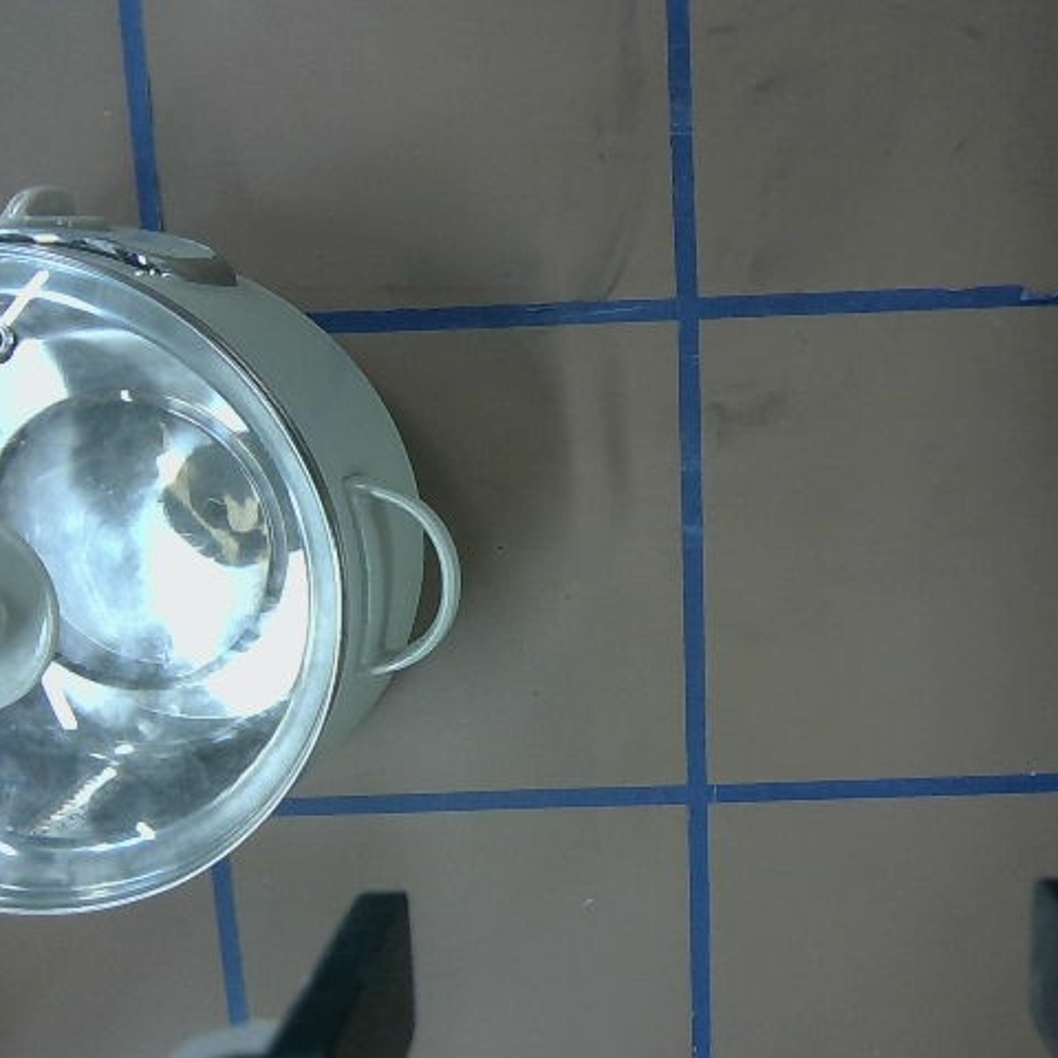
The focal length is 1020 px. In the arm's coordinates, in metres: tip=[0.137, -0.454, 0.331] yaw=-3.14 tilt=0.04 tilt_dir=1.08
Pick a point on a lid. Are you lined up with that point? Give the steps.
Lid: pixel (124, 576)
Going straight down, the gripper lands at: (677, 562)
Error right in the image ≈ -0.220 m
Error up in the image ≈ 0.011 m
Image right, in the arm's axes = (cos(yaw), sin(yaw)) = (cos(-3.14), sin(-3.14)) = (-1.000, -0.002)
Image up, in the arm's axes = (-sin(yaw), cos(yaw)) = (0.002, -1.000)
Move = error right * image right + error up * image up = -0.220 * (-1.000, -0.002) + 0.011 * (0.002, -1.000) = (0.220, -0.011) m
Goal = tip + move = (0.137, -0.454) + (0.220, -0.011) = (0.357, -0.465) m
Distance to move = sqrt(0.220^2 + (-0.011)^2) = 0.220 m
Lined up (within 0.02 m)? 0.220 >= 0.02, so no
